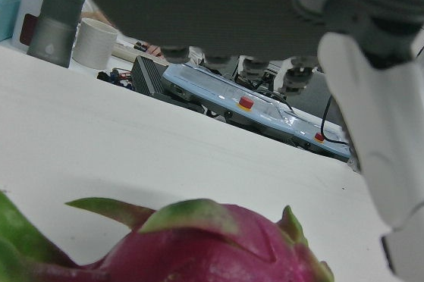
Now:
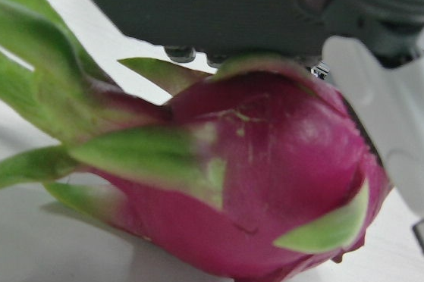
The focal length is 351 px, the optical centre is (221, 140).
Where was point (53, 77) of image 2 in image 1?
out of view
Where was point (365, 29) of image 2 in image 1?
on the gripper
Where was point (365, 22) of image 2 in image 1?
on the gripper
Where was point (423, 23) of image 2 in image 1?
on the gripper
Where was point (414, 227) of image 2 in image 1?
on the gripper
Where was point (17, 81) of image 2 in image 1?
out of view
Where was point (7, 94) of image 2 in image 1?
out of view
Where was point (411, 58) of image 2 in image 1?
on the gripper
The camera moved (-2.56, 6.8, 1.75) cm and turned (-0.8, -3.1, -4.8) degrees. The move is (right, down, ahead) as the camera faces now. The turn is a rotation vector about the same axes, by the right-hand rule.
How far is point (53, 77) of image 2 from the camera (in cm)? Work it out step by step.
Match in image 1: out of view, so can't triangulate
Estimated depth ≈ 12.0 cm
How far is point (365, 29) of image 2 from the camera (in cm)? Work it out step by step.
Match in image 1: it moves with the camera, so can't triangulate
Estimated depth ≈ 6.9 cm
